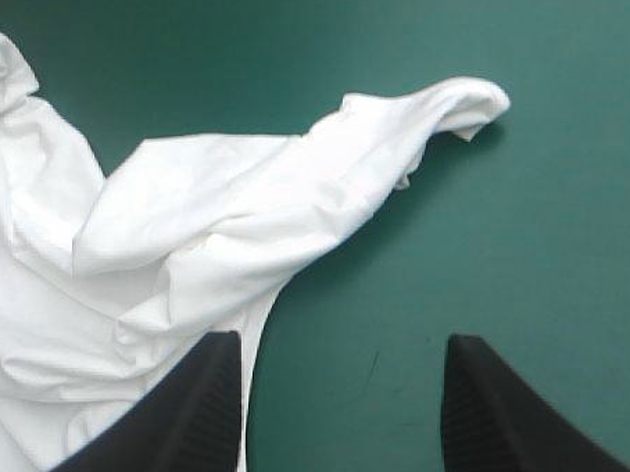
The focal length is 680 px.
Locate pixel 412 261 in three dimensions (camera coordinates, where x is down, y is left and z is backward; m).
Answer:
(0.018, -0.069, -0.480)

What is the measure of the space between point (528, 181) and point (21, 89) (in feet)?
1.408

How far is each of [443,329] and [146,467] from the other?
0.395m

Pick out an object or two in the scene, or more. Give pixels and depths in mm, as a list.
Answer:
- T-shirt [171, 236]: 452 mm

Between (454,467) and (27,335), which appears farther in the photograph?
(27,335)

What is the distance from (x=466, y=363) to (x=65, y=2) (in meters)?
0.642

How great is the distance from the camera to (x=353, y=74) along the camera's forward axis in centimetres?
55.2

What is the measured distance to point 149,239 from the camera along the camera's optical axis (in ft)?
1.481

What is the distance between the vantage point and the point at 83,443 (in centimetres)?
46.3

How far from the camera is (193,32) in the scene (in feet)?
1.970

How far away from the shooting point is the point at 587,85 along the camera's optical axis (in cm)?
50.9

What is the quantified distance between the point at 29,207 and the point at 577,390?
419mm

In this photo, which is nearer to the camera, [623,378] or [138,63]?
[623,378]

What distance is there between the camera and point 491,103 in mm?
475

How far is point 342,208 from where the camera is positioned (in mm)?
452

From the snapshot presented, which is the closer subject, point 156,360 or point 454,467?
point 454,467

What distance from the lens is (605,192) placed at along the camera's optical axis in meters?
0.474

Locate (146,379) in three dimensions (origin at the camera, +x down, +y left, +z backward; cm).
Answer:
(9.7, 11.4, -47.4)
